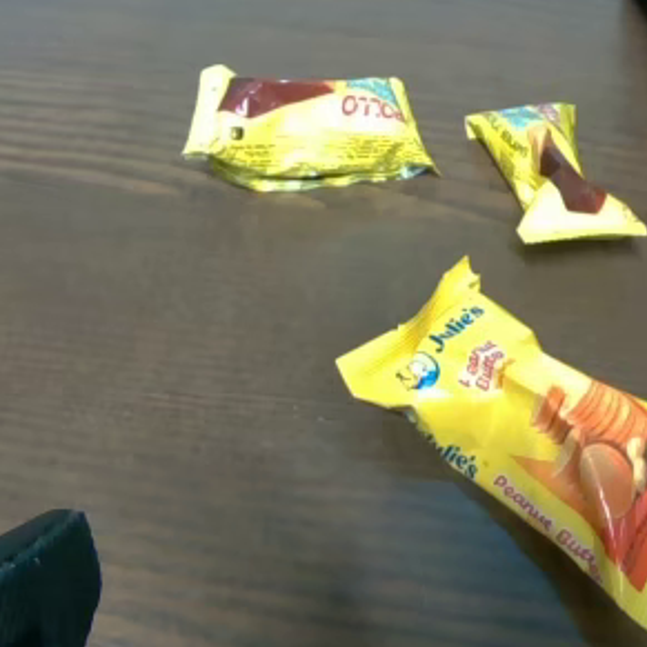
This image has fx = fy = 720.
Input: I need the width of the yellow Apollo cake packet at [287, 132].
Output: approximately 4.6 cm
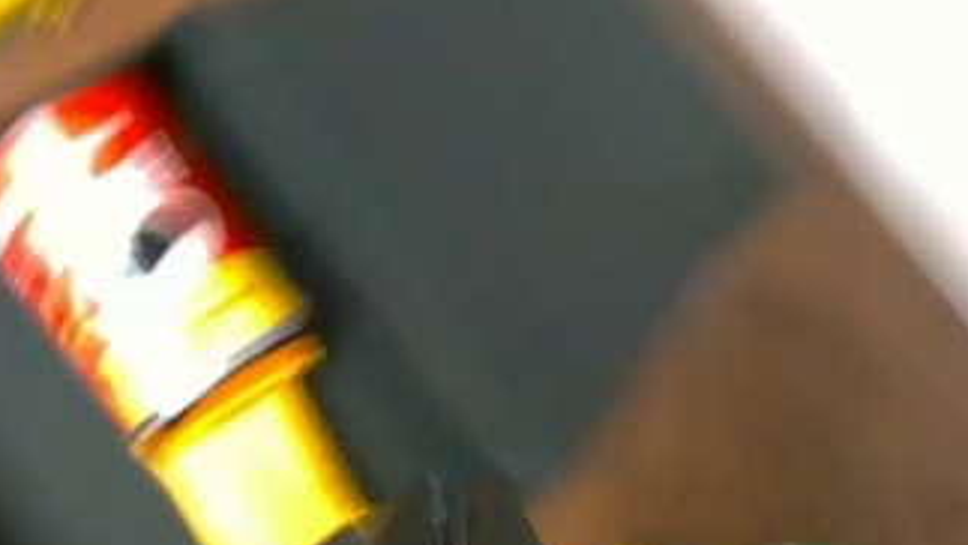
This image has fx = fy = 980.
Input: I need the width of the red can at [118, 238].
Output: approximately 7.0 cm
